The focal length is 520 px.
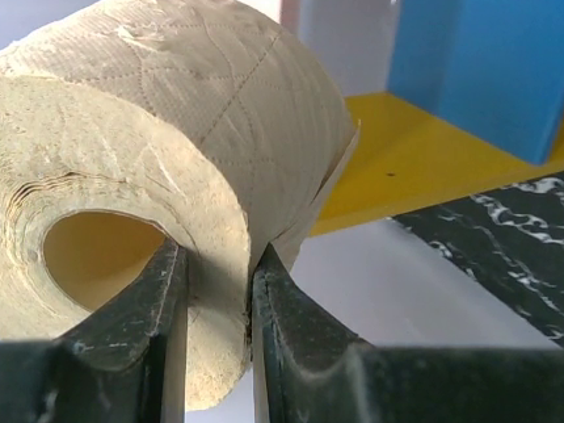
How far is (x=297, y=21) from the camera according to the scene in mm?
279

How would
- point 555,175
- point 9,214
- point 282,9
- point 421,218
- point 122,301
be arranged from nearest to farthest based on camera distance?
point 122,301, point 9,214, point 282,9, point 555,175, point 421,218

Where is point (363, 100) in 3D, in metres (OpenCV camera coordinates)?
(0.088, -0.120, 0.563)

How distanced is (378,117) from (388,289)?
1.044 ft

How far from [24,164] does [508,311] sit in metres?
0.70

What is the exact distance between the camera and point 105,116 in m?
0.10

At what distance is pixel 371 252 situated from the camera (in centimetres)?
83.4

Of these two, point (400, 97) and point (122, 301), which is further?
point (400, 97)

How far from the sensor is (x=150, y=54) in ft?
0.38

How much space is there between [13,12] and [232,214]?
50.9 centimetres

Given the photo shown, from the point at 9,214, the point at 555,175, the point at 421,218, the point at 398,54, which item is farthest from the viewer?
the point at 421,218

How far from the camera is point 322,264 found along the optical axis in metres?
0.80

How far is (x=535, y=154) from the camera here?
1.497ft

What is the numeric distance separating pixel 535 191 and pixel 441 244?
182mm

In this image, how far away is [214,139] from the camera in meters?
0.11

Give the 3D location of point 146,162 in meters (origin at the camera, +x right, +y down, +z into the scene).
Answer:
(-0.030, -0.011, 0.110)

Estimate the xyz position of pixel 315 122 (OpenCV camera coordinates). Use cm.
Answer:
(0.9, -2.6, 15.0)

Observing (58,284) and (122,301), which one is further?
(58,284)

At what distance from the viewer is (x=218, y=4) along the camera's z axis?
147mm

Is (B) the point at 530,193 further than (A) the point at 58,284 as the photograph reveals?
Yes

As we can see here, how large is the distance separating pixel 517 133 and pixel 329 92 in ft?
1.18

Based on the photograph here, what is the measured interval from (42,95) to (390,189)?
0.34m

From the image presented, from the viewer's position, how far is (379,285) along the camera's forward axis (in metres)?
0.77
